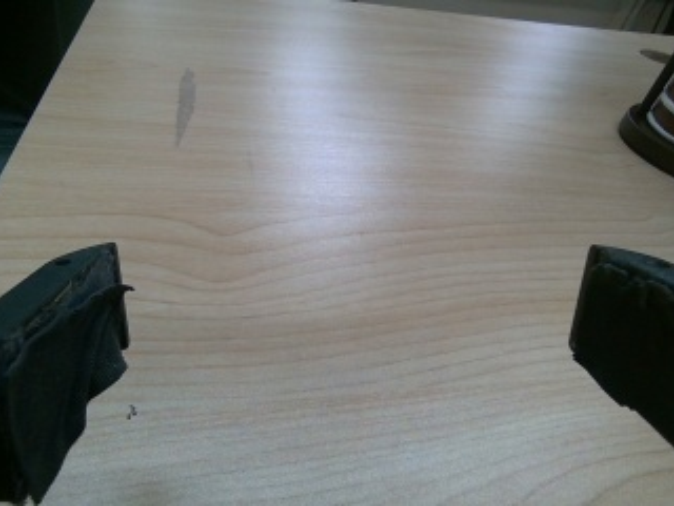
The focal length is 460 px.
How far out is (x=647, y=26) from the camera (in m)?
1.77

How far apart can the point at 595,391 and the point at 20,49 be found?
1.48m

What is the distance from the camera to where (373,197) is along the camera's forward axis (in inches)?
8.59

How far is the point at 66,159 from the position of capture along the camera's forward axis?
19.8 centimetres

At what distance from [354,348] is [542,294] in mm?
87

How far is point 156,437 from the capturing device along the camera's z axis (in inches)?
4.68

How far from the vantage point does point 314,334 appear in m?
0.15

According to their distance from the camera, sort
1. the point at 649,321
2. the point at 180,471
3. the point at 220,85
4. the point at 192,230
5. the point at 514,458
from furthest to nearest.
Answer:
the point at 220,85 > the point at 192,230 > the point at 514,458 > the point at 180,471 > the point at 649,321

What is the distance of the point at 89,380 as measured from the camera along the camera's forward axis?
74 mm

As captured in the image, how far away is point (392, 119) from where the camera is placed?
283 mm

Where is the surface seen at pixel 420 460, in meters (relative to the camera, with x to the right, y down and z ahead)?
(0.023, 0.058, 0.129)

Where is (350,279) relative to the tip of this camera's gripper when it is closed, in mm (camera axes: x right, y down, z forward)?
(4, 3, 62)

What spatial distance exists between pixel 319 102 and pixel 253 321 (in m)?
0.17

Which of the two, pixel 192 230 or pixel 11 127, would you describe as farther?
pixel 11 127

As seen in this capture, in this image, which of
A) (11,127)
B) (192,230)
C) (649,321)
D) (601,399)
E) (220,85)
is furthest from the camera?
(11,127)

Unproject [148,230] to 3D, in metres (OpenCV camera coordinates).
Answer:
(-0.074, -0.009, 0.175)

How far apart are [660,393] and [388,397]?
7.7 centimetres

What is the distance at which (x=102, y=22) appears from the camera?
320 mm

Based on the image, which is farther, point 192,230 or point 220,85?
point 220,85

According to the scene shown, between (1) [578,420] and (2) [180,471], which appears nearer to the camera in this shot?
(2) [180,471]

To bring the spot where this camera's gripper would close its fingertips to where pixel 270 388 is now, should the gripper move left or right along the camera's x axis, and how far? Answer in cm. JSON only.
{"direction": "left", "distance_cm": 2.1}

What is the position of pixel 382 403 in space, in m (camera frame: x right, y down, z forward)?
(0.013, 0.046, 0.140)

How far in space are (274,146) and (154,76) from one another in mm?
101

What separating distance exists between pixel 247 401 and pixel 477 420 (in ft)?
0.23

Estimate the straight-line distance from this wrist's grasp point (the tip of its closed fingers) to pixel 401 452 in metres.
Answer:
0.05

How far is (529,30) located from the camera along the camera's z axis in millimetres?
498

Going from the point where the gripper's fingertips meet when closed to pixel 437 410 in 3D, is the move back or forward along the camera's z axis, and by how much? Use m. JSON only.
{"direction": "forward", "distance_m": 0.028}
